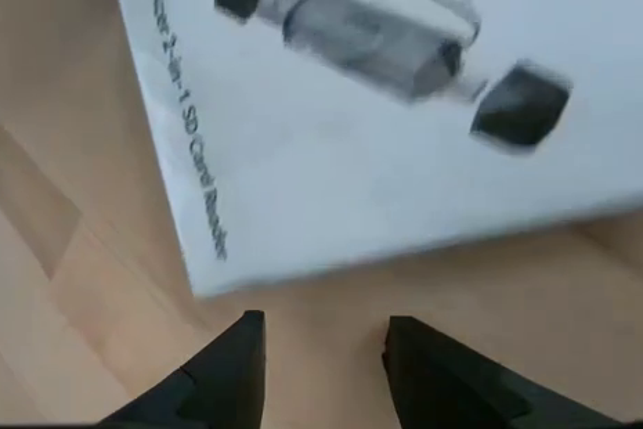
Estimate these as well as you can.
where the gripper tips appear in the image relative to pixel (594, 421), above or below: above
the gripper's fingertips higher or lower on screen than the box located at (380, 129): lower
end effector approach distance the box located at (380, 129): 0.6 cm
